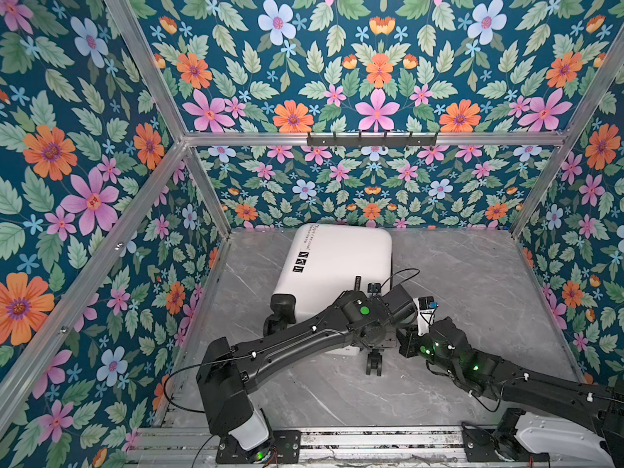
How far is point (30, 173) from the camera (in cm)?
52.9
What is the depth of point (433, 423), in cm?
79.2
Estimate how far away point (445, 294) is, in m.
1.040
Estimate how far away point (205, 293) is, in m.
1.093
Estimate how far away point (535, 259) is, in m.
1.141
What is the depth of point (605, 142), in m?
0.825
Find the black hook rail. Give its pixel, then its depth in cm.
(335, 142), 93.5 cm
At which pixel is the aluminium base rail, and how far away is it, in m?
(404, 447), 0.759 m
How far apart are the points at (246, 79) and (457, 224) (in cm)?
89.5
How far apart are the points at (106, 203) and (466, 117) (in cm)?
97.2
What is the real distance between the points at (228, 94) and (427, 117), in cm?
57.5
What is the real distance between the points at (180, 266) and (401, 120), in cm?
82.6
